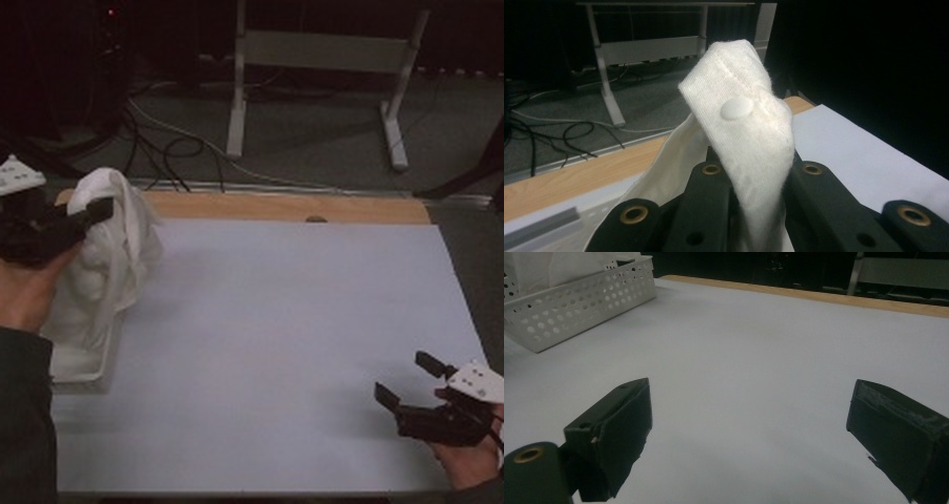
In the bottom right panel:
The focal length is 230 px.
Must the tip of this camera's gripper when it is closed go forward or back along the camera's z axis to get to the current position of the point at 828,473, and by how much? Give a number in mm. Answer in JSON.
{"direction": "forward", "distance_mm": 58}

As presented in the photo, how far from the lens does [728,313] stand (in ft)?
1.352

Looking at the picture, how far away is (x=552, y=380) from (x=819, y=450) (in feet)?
1.099

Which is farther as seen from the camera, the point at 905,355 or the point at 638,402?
the point at 905,355

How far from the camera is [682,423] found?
0.728 feet

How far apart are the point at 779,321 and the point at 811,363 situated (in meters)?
0.125

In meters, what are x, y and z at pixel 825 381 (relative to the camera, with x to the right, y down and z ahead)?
(0.108, 0.004, 0.246)

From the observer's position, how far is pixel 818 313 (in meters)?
0.377

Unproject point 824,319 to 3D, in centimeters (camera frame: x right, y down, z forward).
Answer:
(15.6, -9.3, 35.8)

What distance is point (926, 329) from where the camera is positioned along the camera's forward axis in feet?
1.015

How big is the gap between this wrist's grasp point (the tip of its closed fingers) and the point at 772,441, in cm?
10.1

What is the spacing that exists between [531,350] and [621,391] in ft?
1.308

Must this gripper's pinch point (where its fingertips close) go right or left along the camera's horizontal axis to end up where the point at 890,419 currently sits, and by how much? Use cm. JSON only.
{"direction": "right", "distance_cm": 4.0}

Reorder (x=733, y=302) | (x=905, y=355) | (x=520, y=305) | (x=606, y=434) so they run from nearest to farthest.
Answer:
(x=606, y=434), (x=905, y=355), (x=520, y=305), (x=733, y=302)

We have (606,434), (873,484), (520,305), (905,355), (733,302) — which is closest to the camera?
(606,434)

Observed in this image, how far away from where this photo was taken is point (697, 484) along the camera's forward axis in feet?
0.571

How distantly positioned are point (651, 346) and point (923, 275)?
167.1 cm

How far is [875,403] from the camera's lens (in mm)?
73

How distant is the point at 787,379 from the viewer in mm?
255

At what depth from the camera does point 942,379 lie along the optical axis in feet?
0.768

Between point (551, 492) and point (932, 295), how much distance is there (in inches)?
83.89

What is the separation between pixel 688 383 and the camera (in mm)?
267

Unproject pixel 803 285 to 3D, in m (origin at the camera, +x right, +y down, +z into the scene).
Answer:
(0.603, -0.713, 1.753)

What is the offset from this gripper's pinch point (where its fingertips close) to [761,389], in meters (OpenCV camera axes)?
(0.030, 0.003, 0.135)

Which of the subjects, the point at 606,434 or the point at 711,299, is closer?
the point at 606,434

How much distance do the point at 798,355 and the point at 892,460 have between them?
0.232 m
